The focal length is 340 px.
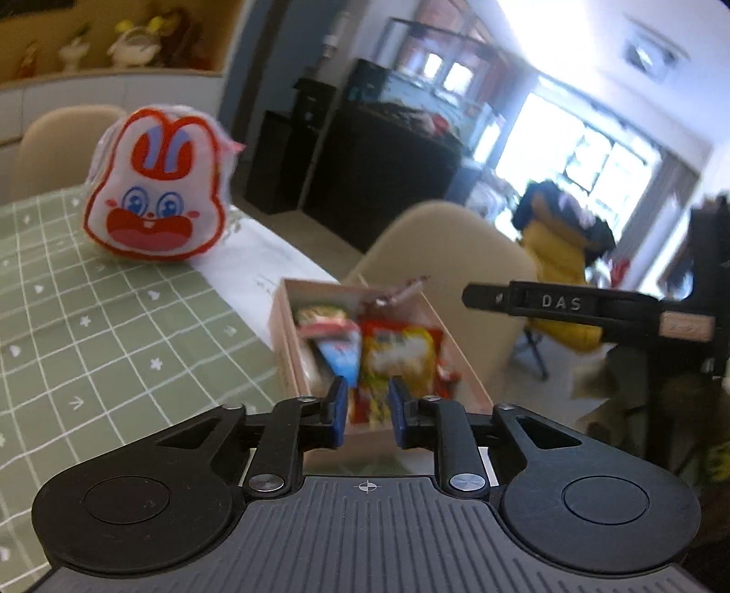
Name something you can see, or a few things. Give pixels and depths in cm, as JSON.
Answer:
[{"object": "white runner", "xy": [255, 264], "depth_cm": 48.8}, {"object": "rabbit-face bag", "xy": [155, 191], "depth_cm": 34.9}, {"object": "green checked tablecloth", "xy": [91, 328], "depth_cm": 28.9}, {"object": "blue-and-white packet", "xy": [340, 355], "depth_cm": 34.6}, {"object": "red-and-yellow snack bag", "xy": [401, 355], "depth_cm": 32.4}]

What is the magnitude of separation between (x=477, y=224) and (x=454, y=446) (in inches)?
28.82

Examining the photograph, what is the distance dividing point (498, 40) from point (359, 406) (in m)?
4.366

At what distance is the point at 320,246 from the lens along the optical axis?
2270mm

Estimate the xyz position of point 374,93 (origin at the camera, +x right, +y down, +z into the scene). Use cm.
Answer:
(6.0, -143.8, 203.6)

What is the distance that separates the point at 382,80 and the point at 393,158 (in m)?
0.634

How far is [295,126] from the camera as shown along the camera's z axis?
79.75 inches

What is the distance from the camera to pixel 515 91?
3567 mm

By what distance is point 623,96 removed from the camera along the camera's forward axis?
252.0cm

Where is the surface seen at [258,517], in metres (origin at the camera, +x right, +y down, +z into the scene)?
(-0.019, 0.038, 0.050)

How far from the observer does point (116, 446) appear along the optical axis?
0.216m

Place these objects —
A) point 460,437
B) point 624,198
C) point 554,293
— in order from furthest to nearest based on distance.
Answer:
point 624,198
point 554,293
point 460,437

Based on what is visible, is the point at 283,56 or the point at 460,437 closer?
the point at 460,437

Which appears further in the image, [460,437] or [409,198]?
[409,198]

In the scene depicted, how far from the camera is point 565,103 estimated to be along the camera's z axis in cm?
336.8

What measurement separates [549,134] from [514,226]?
2817mm

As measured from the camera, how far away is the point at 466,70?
9.491 ft

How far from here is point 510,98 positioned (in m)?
3.592
